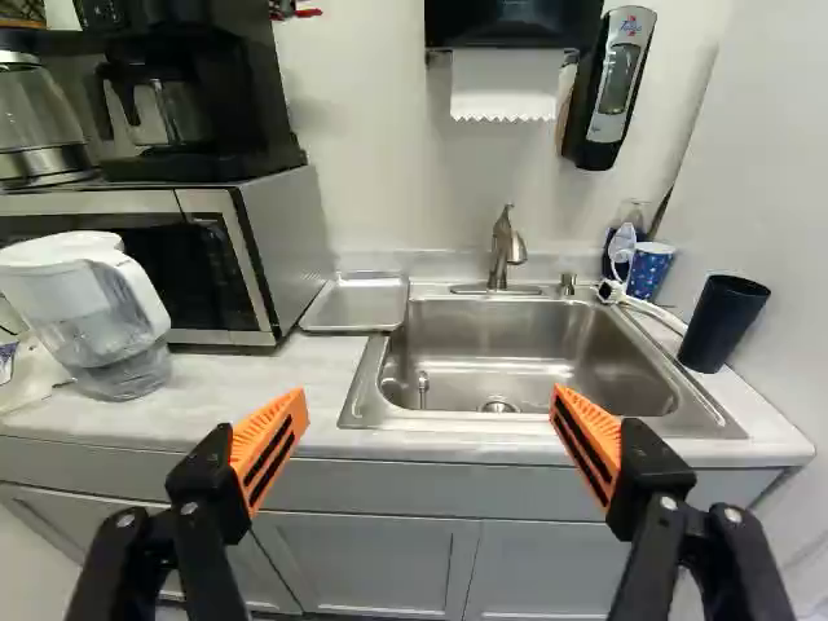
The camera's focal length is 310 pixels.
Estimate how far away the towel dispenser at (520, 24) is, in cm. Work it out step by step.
Physical span ≈ 28.6 cm
Edge pixels: (426, 24), (595, 24)
Span in pixels = 595 − 426 = 169 px
Depth = focal length × physical span ÷ span in pixels = 310 × 28.6 ÷ 169 = 52.5 cm
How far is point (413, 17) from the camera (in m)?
0.659
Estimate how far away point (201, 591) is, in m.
0.080
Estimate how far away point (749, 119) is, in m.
0.557
